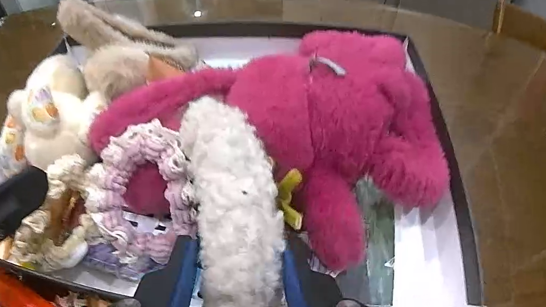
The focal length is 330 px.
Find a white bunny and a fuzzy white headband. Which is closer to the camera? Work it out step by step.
White bunny: pixel (47, 105), depth ≈ 16.9 cm
Fuzzy white headband: pixel (238, 217), depth ≈ 10.9 cm
Comparison: 10.9 < 16.9
Closer to the camera: fuzzy white headband
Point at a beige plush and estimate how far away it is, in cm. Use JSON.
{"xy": [116, 47], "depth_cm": 20.4}
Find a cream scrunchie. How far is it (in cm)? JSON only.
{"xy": [58, 217], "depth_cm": 16.3}
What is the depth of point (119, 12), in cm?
36.4
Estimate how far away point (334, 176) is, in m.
0.14
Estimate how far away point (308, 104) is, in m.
0.15
